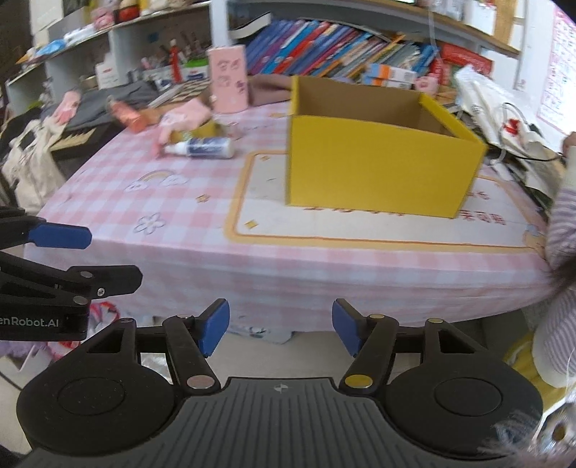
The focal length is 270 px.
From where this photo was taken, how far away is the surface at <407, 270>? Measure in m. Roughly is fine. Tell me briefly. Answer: The surface at <407, 270> sits about 0.26 metres away.
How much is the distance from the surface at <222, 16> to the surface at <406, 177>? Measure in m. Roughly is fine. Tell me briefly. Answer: approx 0.64 metres
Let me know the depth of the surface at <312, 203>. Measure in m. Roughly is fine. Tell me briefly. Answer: About 0.32 metres from the camera.
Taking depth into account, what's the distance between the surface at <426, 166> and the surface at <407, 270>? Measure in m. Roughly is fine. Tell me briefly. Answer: approx 0.12 metres
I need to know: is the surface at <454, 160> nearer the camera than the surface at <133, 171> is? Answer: yes
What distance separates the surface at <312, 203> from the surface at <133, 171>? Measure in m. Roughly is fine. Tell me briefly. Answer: Roughly 0.30 metres.
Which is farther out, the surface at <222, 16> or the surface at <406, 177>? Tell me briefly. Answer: It would be the surface at <222, 16>.
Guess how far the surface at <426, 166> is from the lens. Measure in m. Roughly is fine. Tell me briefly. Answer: Approximately 0.26 metres.
